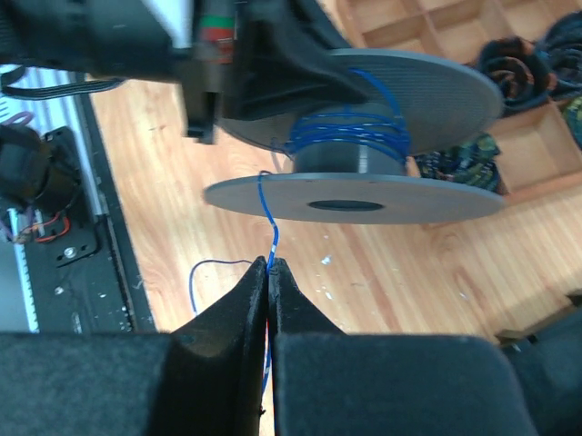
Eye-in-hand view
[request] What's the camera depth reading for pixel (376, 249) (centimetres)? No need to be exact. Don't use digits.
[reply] forty-seven centimetres
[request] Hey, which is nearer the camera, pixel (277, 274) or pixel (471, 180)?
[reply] pixel (277, 274)
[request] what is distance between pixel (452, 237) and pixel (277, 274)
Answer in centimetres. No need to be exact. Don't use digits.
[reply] thirty-nine centimetres
